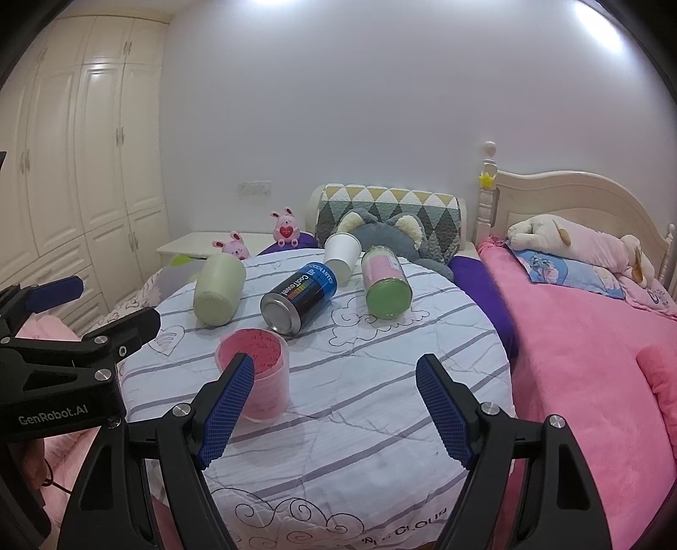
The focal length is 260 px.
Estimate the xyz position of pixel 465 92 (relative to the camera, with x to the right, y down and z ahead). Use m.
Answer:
(0.614, -0.926, 0.843)

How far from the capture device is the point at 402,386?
25.2cm

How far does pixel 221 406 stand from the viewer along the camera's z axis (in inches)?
3.06

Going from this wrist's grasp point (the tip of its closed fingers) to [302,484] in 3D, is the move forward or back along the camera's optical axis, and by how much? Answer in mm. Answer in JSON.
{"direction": "forward", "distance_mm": 32}

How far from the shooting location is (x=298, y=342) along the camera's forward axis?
12.71 inches

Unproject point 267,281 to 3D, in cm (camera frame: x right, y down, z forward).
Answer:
(-12.3, -1.5, 46.8)

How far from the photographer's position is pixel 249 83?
1.11 metres

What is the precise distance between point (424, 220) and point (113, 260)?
1.99 m

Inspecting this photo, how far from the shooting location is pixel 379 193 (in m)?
1.16

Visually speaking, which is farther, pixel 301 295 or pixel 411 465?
pixel 301 295

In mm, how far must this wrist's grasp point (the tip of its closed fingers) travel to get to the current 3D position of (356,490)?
121

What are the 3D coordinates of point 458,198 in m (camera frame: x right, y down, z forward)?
(0.607, -0.450, 1.124)

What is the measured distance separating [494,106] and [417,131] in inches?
16.97

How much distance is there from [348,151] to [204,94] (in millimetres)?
1096

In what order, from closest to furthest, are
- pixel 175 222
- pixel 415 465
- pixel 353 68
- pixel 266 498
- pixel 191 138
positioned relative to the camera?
pixel 266 498, pixel 415 465, pixel 353 68, pixel 191 138, pixel 175 222

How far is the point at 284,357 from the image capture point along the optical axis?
0.21m

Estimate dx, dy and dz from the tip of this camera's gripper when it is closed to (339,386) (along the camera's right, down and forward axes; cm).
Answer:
(0.5, 6.3, 12.7)

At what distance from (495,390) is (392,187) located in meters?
1.15

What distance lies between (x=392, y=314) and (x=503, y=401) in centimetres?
19.2

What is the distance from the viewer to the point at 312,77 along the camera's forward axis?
1.02 meters

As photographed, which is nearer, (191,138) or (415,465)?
(415,465)

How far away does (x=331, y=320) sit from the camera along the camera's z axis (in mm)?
364

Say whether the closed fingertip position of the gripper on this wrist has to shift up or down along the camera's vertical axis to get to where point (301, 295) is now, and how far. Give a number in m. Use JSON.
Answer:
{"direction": "up", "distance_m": 0.029}

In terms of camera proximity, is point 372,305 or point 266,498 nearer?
point 266,498

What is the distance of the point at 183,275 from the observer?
1.16 m

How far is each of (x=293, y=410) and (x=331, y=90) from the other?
54.52 inches

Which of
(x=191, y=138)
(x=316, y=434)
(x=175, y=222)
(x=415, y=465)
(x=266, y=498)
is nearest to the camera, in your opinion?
(x=266, y=498)
